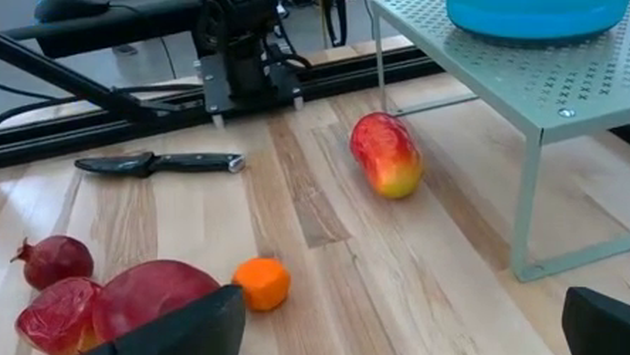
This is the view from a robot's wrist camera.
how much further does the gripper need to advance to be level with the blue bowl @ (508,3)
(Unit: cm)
The blue bowl @ (508,3) is 26.2 cm ahead.
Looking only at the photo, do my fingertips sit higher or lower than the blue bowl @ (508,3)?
The fingertips are lower in the photo.
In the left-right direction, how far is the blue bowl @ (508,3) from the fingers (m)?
Should be 0.091 m right.
